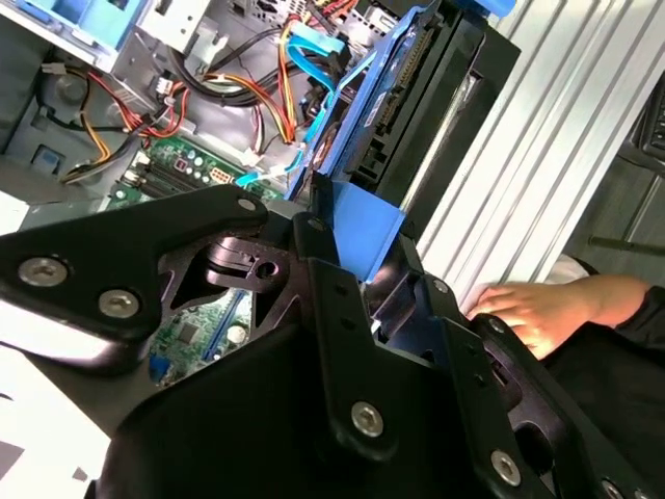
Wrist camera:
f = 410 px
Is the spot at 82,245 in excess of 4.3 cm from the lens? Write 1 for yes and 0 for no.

1

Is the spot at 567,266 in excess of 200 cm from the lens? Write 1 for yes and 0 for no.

0

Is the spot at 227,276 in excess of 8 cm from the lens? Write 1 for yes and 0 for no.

1

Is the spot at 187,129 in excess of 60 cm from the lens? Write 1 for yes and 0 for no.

0

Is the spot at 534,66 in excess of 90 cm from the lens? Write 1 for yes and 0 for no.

0

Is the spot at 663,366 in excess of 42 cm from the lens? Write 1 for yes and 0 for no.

1

